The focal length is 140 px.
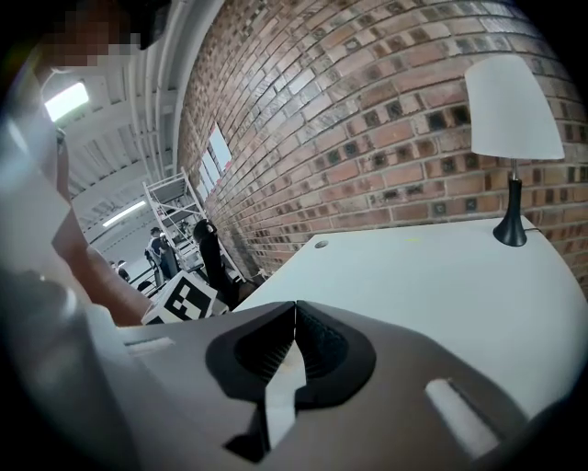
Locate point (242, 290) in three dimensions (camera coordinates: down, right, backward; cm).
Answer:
(89.5, -83.2, -202.2)

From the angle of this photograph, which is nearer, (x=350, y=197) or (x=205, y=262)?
(x=350, y=197)

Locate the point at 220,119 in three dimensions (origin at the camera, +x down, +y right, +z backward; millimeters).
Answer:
(-752, -491, -691)

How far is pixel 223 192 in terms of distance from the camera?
1131 mm

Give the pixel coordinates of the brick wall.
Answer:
(386,110)

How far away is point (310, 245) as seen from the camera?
59.3cm

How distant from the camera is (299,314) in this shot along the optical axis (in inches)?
3.71

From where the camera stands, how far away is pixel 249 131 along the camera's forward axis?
0.605 m

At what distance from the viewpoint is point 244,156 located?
72.5cm

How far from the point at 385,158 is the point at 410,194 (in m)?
0.132

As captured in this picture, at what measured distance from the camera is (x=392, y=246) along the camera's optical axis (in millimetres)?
344

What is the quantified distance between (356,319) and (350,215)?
49.3 centimetres

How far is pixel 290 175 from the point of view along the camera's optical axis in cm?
59.8

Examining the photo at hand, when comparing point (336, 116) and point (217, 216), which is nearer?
point (336, 116)

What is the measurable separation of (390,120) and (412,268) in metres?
0.391

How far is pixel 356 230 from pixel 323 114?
0.441 meters

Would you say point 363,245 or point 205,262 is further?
point 205,262

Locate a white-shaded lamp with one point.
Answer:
[512,129]

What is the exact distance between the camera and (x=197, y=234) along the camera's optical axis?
1.007 meters
